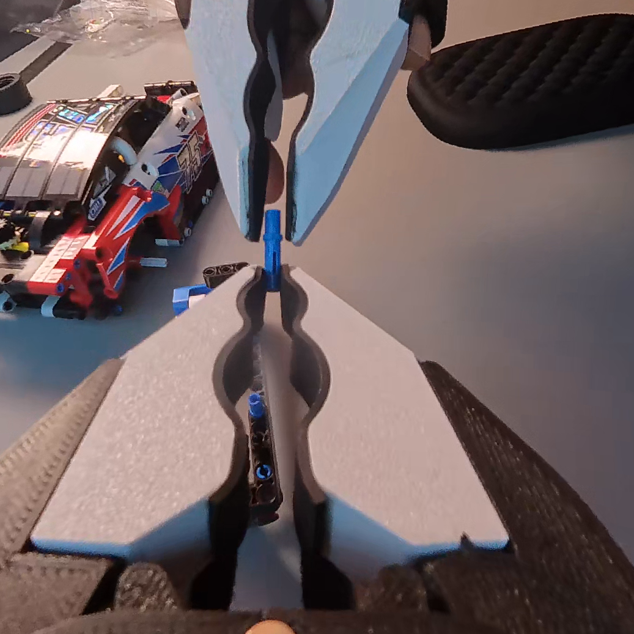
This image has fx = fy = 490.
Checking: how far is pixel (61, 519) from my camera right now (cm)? 6.4 cm
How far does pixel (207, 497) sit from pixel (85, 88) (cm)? 52.7 cm
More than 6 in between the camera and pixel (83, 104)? yes
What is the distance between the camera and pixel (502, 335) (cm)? 23.2 cm
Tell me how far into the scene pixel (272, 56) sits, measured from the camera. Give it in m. 0.164 m
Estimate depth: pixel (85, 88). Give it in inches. 18.6 in
